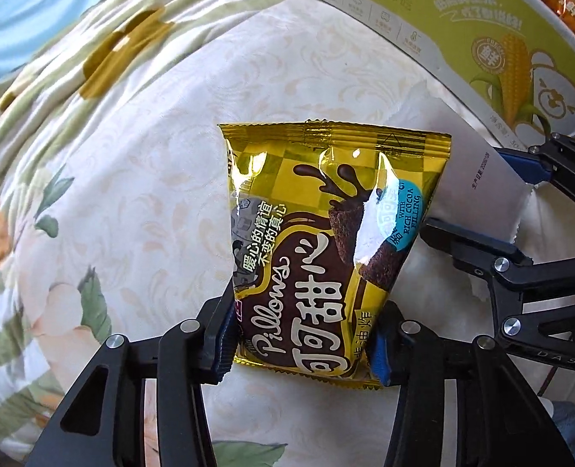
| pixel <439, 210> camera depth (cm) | 11.4 |
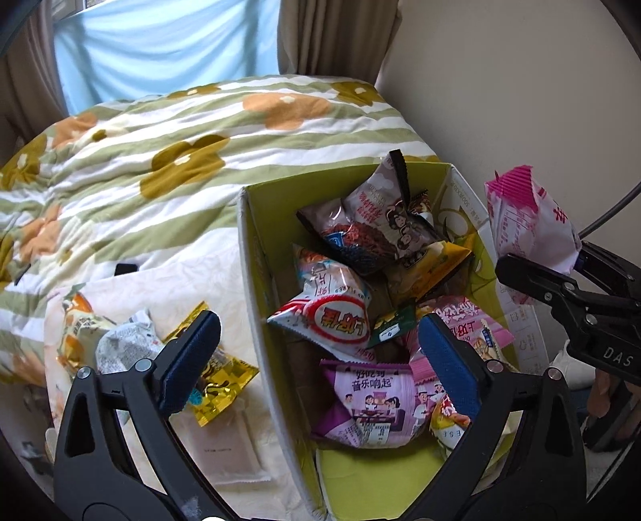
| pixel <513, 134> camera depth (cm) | 53.1 |
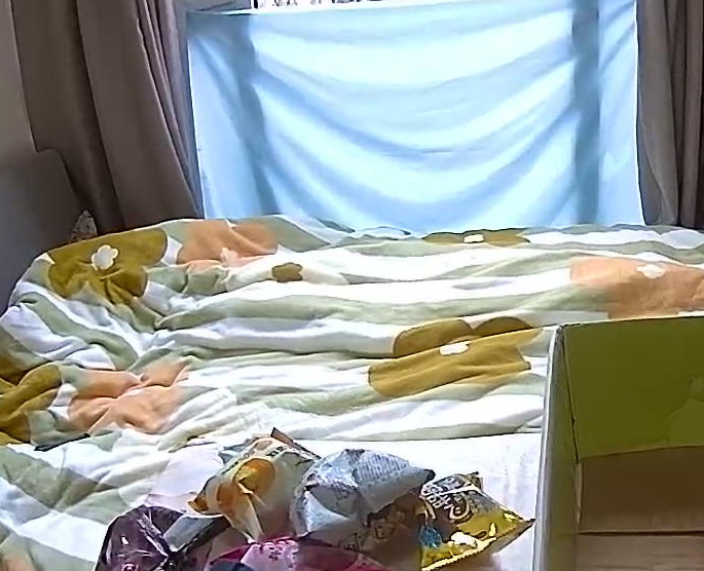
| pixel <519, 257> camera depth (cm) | 122.8 |
